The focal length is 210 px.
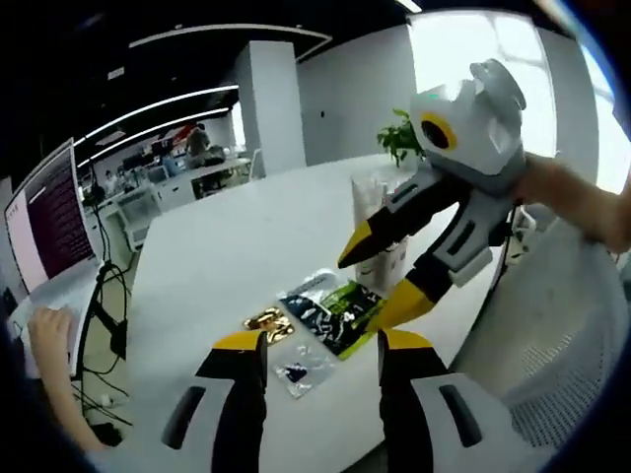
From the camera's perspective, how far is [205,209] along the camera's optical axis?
31.60 inches

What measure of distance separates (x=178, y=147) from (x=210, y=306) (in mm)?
4824

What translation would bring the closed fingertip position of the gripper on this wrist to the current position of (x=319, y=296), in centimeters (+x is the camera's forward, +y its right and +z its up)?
(20.2, 0.2, -4.6)

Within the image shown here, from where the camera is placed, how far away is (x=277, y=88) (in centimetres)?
239.1

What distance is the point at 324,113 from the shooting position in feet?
10.131

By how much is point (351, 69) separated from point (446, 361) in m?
3.433

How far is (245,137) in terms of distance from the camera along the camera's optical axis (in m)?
2.851

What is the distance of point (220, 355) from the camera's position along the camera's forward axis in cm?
7.2

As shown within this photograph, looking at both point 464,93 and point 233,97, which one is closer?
point 464,93

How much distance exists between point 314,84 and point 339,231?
3.603 m

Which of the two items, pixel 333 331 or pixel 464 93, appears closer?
pixel 464 93

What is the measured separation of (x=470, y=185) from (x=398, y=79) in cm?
285.7

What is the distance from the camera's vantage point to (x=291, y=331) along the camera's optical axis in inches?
10.70

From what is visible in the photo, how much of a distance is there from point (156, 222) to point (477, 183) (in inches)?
44.05

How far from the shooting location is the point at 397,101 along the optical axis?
2.156 metres

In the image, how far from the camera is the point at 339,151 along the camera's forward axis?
126.84 inches

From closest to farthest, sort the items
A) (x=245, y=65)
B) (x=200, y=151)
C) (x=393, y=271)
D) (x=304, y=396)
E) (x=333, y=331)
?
(x=304, y=396), (x=333, y=331), (x=393, y=271), (x=245, y=65), (x=200, y=151)

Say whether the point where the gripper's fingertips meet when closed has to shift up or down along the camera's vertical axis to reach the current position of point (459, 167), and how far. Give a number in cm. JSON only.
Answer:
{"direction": "up", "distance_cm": 9.6}

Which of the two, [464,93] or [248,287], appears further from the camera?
[248,287]

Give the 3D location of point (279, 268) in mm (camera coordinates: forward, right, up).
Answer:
(404, -80, -64)

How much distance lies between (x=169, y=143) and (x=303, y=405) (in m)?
5.187

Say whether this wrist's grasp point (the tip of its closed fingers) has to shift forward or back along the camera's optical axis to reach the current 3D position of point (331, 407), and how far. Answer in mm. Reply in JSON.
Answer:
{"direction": "forward", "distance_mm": 46}

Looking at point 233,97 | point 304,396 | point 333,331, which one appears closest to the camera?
point 304,396

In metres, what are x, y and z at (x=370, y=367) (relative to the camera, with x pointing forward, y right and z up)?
(0.211, 0.061, -0.158)

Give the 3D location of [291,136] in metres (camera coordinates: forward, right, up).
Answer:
(2.837, -0.426, 1.480)

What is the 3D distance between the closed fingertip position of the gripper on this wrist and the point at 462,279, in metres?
0.093

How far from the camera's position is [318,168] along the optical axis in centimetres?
124.5
